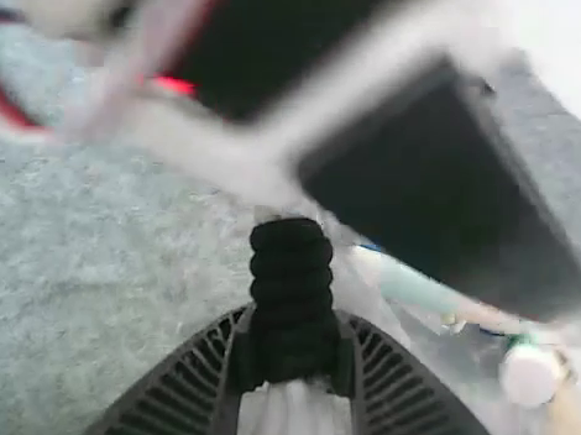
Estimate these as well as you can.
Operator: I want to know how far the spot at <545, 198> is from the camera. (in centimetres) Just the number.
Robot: 40.3
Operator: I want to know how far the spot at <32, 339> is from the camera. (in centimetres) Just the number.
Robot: 23.9
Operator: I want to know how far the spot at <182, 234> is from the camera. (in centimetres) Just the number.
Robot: 29.0
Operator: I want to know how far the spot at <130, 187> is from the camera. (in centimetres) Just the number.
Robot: 30.0
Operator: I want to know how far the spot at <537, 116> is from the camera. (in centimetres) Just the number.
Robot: 47.2
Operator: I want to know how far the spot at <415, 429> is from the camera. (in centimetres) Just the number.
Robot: 8.8
